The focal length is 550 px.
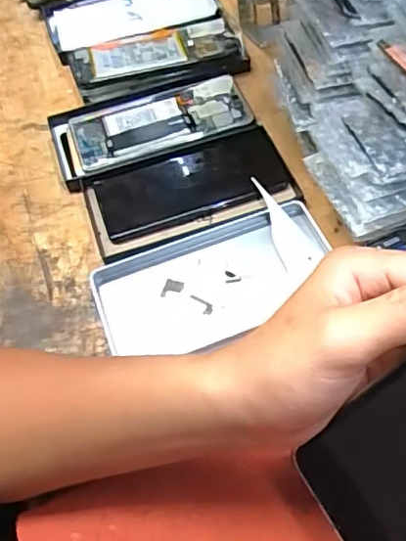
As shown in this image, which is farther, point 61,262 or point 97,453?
point 61,262

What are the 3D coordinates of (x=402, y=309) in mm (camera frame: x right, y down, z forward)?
(78, 15, 208)

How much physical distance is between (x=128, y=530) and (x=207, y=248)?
218 millimetres

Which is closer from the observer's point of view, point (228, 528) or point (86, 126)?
point (228, 528)

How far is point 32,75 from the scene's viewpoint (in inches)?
24.42

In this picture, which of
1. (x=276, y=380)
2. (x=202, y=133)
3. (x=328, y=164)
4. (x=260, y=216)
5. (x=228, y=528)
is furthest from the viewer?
(x=202, y=133)

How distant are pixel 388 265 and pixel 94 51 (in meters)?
0.457

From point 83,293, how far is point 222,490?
19.2 centimetres

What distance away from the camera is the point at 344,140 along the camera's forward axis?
15.08 inches

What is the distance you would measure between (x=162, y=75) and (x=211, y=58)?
53mm

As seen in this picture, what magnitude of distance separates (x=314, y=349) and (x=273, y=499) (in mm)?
153

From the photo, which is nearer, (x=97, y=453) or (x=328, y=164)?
(x=97, y=453)

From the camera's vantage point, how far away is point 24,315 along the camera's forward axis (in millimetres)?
437

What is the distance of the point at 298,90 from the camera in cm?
44.9

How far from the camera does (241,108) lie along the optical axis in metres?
0.524

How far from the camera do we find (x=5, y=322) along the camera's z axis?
43.6 centimetres

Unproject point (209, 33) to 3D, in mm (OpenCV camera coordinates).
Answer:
(11, -245, 592)

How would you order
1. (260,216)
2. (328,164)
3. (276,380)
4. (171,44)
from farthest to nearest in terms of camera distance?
1. (171,44)
2. (260,216)
3. (328,164)
4. (276,380)

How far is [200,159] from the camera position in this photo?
0.505m

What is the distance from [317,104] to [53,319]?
260 millimetres

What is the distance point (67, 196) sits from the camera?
510mm

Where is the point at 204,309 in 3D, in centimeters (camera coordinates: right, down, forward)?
(0.3, 3.1, 42.3)

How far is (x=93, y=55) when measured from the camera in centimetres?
58.6
